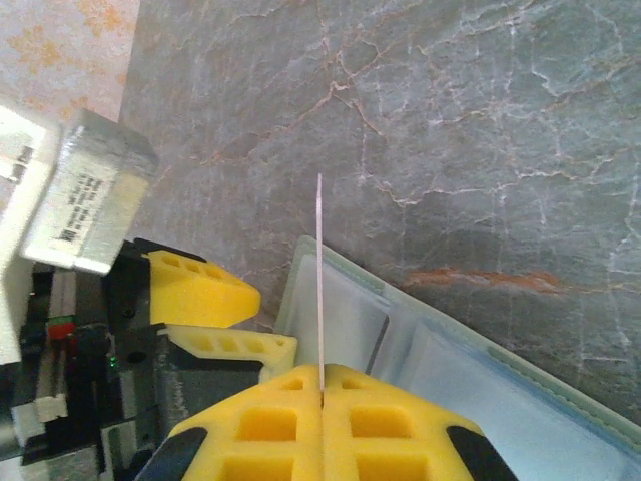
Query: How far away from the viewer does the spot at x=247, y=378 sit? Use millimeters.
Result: 138 mm
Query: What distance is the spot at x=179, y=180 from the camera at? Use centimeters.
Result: 33.4 cm
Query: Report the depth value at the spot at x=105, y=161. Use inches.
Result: 4.4 in
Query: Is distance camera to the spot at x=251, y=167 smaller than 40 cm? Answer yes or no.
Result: yes
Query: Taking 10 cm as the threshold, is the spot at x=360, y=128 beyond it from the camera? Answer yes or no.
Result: yes
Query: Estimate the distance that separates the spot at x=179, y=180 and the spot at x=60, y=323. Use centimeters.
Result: 22.3 cm
